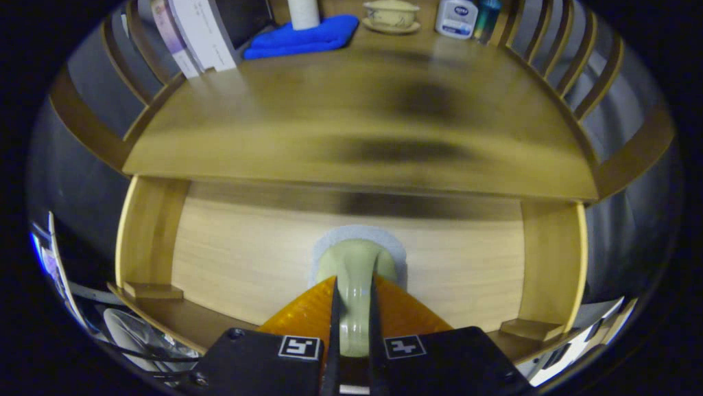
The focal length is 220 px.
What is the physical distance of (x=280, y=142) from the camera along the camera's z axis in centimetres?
15.4

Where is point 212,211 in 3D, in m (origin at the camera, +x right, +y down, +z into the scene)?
(-0.186, 0.023, 0.252)

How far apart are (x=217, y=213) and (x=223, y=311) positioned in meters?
0.147

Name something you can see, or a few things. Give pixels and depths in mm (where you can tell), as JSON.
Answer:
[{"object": "teal can", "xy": [487, 16]}, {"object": "countertop stand upright books", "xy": [207, 16]}, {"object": "saucer", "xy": [392, 29], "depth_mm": 214}, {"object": "pale green knob handle", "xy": [356, 268]}, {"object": "folded blue towel", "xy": [304, 36], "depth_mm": 195}]

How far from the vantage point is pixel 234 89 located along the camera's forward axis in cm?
18.7

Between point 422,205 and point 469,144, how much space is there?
0.328 ft

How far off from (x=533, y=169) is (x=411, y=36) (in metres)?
0.274

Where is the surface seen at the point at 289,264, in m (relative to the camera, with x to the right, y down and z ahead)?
(-0.066, 0.082, 0.221)

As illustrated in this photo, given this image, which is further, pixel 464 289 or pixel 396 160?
pixel 464 289

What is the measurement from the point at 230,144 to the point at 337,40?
0.189 meters

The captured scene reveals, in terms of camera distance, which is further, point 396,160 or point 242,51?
point 242,51

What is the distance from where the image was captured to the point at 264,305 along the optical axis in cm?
20.6

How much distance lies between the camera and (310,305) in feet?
0.327

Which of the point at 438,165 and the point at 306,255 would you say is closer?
the point at 438,165

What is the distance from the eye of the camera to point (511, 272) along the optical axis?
19.0 centimetres

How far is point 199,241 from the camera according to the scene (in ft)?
0.782

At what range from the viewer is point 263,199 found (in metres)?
0.251

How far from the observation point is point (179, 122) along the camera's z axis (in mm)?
176
